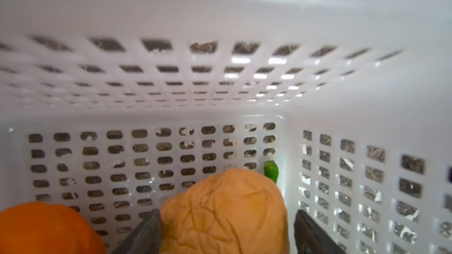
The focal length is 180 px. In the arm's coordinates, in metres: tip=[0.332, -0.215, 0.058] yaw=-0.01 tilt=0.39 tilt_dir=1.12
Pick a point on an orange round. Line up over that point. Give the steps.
Orange round: pixel (37, 240)
Going straight down, the gripper lands at: (225, 221)
Offset right in the picture ≈ -0.084 m
Offset up in the picture ≈ 0.003 m
Picture right, in the arm's axes = (cos(yaw), sin(yaw)) = (cos(-0.01), sin(-0.01)) = (1.000, -0.010)
Picture up, in the arm's axes = (-sin(yaw), cos(yaw)) = (0.010, 1.000)
Move = offset right × picture right + offset up × picture up = -0.084 × (1.000, -0.010) + 0.003 × (0.010, 1.000) = (-0.084, 0.004) m
Target = tip + move = (0.332, -0.215) + (-0.084, 0.004) = (0.248, -0.211) m
Distance to move = √((-0.084)² + 0.004²) = 0.084 m
Already lined up (within 0.02 m)? 0.084 ≥ 0.02, so no
